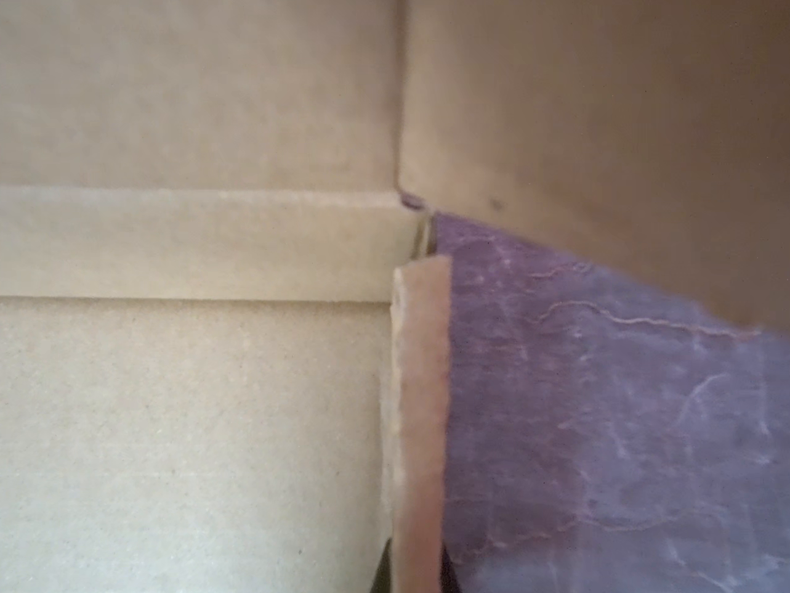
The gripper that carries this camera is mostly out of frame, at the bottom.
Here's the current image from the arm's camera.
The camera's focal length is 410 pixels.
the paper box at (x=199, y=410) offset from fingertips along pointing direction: 19 millimetres
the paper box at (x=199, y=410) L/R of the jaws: left
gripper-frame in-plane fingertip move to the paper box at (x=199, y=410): 51 millimetres left; 26 millimetres up
